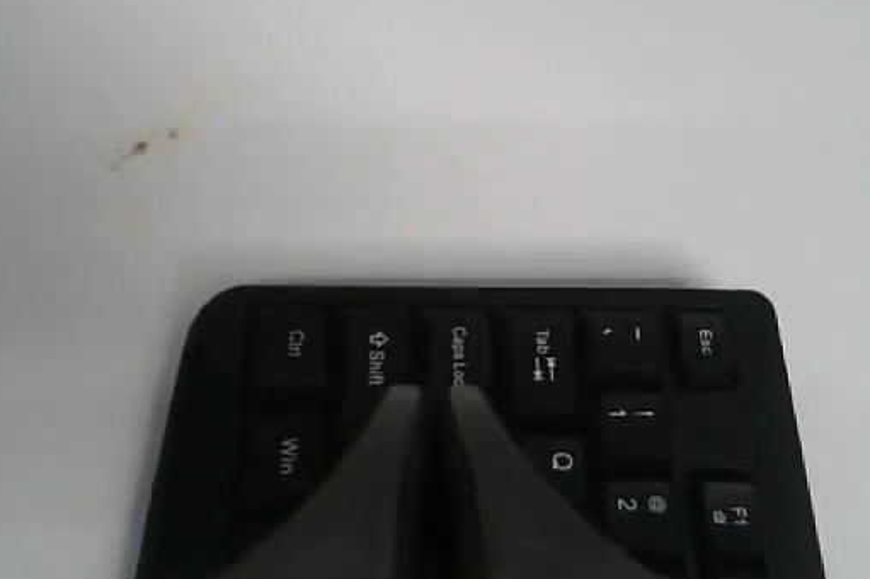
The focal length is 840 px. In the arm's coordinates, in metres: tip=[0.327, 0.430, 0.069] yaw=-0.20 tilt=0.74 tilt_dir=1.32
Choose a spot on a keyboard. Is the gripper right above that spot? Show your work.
Keyboard: pixel (646, 397)
Where the gripper would land: (404, 530)
Error right in the picture ≈ 0.052 m
Error up in the picture ≈ 0.028 m
Picture right, in the arm's axes = (cos(yaw), sin(yaw)) = (cos(-0.20), sin(-0.20)) = (0.980, -0.199)
Picture up, in the arm's axes = (-sin(yaw), cos(yaw)) = (0.199, 0.980)
Move = error right × picture right + error up × picture up = 0.052 × (0.980, -0.199) + 0.028 × (0.199, 0.980) = (0.057, 0.017) m
Goal = tip + move = (0.327, 0.430) + (0.057, 0.017) = (0.384, 0.447) m
Distance to move = √(0.057² + 0.017²) = 0.059 m
Lined up (within 0.02 m)? 0.059 ≥ 0.02, so no
